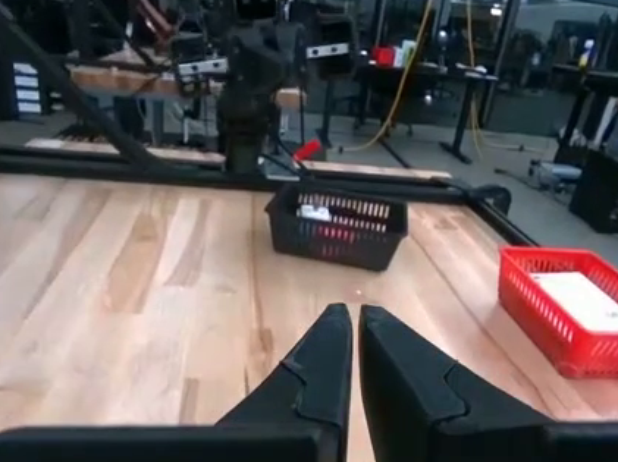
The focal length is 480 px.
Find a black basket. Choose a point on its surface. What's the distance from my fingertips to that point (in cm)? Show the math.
Where the fingertips would meet: pixel (364, 329), depth ≈ 10.9 cm
Black basket: pixel (354, 241), depth ≈ 51.4 cm
Ahead = object depth - fingertip depth = 51.4 - 10.9 = 40.5 cm
Right of the fingertips ≈ 2.8 cm
Down from the fingertips ≈ -2.6 cm
Straight-line distance = √(ahead² + right² + down²) = √(40.5² + 2.8² + (-2.6)²) = 40.7 cm
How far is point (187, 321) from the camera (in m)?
0.41
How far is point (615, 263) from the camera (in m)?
2.80
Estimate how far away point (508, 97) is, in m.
4.67
